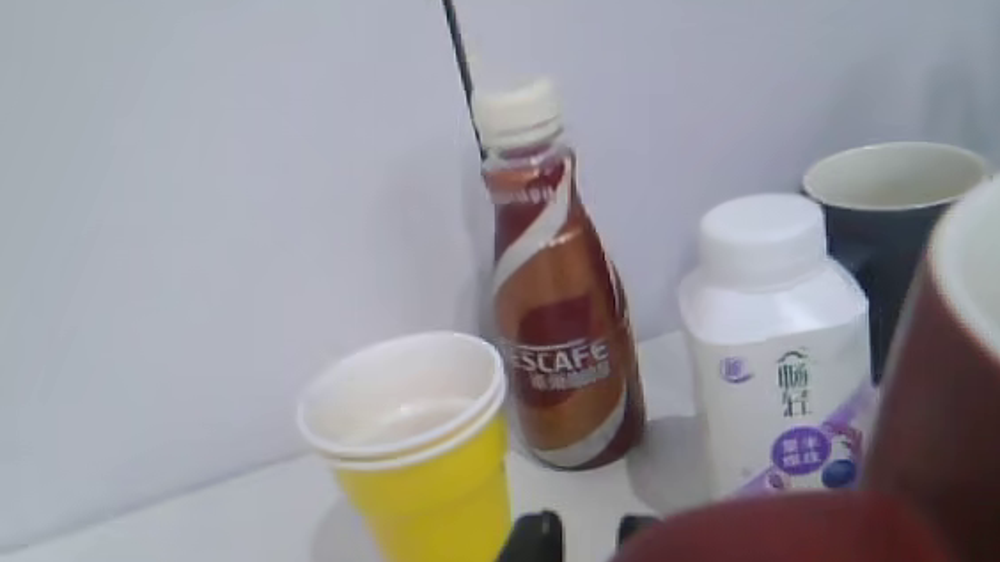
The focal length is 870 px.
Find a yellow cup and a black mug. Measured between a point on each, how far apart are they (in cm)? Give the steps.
Yellow cup: pixel (403, 419), depth ≈ 33.0 cm
Black mug: pixel (880, 240), depth ≈ 35.5 cm
Offset in the image plane ≈ 20.2 cm
Depth offset = 35.5 − 33.0 = 2.5 cm
Distance = √(offset in the image plane² + depth offset²) = √(20.2² + 2.5²) = 20.4 cm
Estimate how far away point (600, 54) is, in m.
0.40
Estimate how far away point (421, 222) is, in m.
0.40
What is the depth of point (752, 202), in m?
0.29
